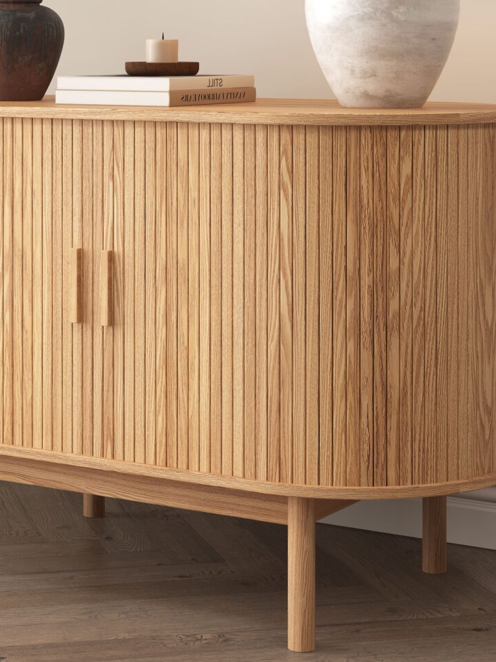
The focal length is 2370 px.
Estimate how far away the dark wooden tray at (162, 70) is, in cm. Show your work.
Edges: (124, 69), (199, 68)
Real size ≈ 11.2 cm
Size in pixels = √((199 − 124)² + (69 − 68)²) = 75 px
Distance = focal length × real size ÷ size in pixels = 2370 × 11.2 ÷ 75 = 353.9 cm
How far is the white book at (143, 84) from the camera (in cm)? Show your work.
Edges: (56, 82), (254, 82)
Real size ≈ 29.0 cm
Size in pixels = 254 − 56 = 198 px
Distance = focal length × real size ÷ size in pixels = 2370 × 29.0 ÷ 198 = 347.1 cm
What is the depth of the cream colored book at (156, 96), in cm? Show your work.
Edges: (55, 99), (256, 96)
Real size ≈ 29.3 cm
Size in pixels = √((256 − 55)² + (99 − 96)²) = 201 px
Distance = focal length × real size ÷ size in pixels = 2370 × 29.3 ÷ 201 = 345.5 cm
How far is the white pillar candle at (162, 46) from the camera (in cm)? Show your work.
Edges: (145, 48), (178, 48)
Real size ≈ 5.0 cm
Size in pixels = 178 − 145 = 33 px
Distance = focal length × real size ÷ size in pixels = 2370 × 5.0 ÷ 33 = 359.1 cm
